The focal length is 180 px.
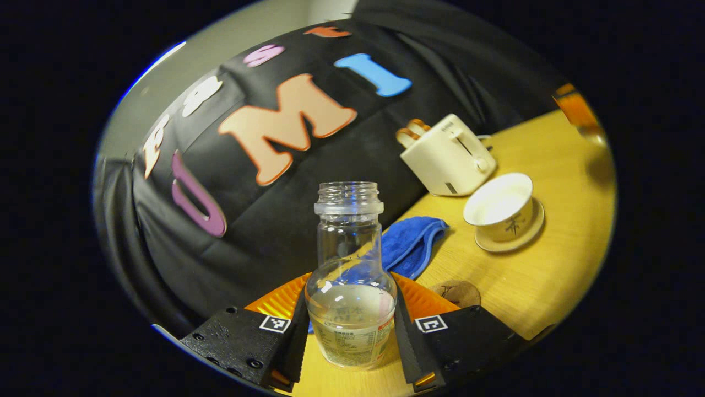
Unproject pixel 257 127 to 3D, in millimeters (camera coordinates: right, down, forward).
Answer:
(-327, -293, 500)

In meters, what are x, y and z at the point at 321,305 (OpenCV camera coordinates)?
(-0.018, 0.074, 0.091)

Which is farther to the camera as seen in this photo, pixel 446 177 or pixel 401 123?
pixel 401 123

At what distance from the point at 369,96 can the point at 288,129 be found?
316mm

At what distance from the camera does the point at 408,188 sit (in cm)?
56.5

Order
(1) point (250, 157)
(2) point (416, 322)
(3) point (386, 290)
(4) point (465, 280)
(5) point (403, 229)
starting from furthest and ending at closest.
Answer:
(1) point (250, 157) > (5) point (403, 229) > (4) point (465, 280) > (3) point (386, 290) > (2) point (416, 322)

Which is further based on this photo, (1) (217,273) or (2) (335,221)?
(1) (217,273)

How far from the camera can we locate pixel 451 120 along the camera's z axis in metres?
0.335

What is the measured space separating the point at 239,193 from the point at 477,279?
0.659 m

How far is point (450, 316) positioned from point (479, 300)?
0.325 feet

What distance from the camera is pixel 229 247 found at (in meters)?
0.527

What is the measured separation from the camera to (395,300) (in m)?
0.096

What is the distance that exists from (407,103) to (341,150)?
33.4cm

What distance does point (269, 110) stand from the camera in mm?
501

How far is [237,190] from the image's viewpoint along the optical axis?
51.4 centimetres

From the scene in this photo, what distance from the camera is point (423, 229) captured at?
28.0 cm

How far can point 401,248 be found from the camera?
28.0 centimetres
